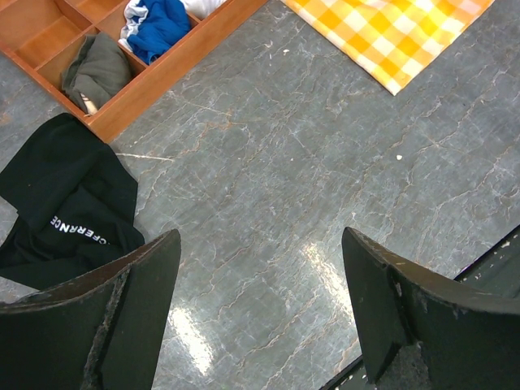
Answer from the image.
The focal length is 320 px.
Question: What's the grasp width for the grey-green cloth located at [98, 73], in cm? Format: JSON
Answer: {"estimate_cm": 8}

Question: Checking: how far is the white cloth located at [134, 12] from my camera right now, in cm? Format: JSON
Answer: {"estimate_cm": 37}

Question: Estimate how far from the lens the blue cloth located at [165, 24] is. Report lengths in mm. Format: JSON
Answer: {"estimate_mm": 358}

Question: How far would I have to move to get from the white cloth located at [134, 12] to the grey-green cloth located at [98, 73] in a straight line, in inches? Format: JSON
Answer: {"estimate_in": 4}

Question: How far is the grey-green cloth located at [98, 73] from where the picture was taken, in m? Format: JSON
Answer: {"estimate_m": 0.34}

